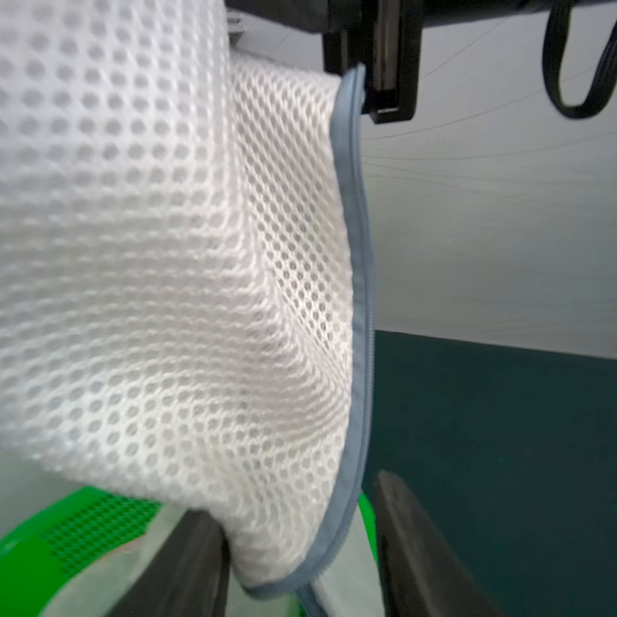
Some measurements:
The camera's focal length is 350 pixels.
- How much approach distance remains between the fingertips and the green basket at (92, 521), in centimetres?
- 17.6 cm
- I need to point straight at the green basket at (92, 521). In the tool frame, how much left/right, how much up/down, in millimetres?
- 235 mm to the left, then 293 mm down
